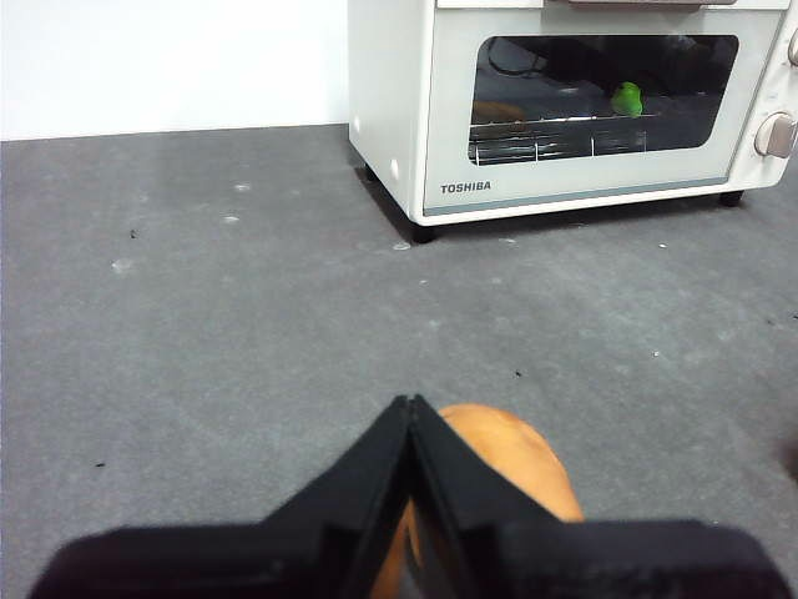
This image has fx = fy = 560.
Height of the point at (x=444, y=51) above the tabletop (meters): 0.151
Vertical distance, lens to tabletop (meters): 0.217
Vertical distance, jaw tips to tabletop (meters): 0.125
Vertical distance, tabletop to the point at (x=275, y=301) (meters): 0.000
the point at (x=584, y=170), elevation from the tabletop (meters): 0.058
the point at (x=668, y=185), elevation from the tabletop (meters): 0.037
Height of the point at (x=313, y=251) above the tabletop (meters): 0.000
